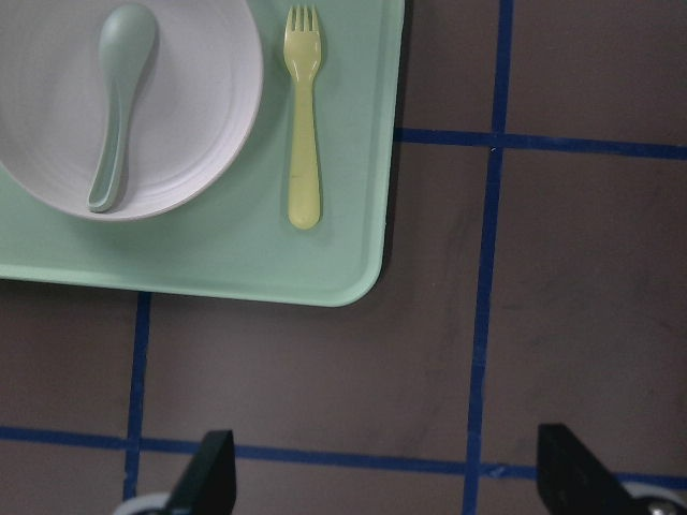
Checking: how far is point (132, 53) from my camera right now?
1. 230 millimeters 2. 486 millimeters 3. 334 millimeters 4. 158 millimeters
3. 334 millimeters
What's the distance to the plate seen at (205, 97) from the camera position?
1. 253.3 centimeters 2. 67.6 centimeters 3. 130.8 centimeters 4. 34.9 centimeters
4. 34.9 centimeters
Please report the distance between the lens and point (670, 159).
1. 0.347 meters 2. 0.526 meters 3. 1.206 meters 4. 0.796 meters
1. 0.347 meters
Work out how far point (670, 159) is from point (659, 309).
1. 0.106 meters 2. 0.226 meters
1. 0.106 meters
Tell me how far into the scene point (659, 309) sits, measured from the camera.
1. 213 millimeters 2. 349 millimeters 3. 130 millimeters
2. 349 millimeters
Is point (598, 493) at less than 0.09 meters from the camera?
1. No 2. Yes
1. No
